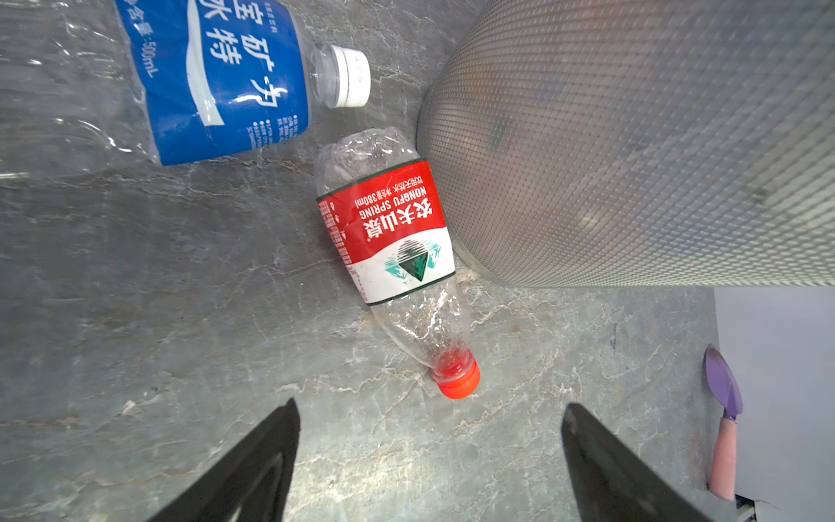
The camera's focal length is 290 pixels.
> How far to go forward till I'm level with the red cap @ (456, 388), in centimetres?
7.9 centimetres
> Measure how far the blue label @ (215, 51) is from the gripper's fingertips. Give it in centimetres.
16.6 centimetres
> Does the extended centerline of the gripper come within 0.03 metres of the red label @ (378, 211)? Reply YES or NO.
NO
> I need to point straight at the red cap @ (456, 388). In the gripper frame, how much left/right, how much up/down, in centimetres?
2.5 centimetres right and 7.7 centimetres down
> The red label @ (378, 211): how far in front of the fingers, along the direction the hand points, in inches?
3.8 inches
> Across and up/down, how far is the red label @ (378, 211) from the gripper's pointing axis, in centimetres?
2.3 centimetres left and 3.6 centimetres up
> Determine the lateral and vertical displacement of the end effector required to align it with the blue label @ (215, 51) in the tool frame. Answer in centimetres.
8.9 centimetres left and 10.5 centimetres up
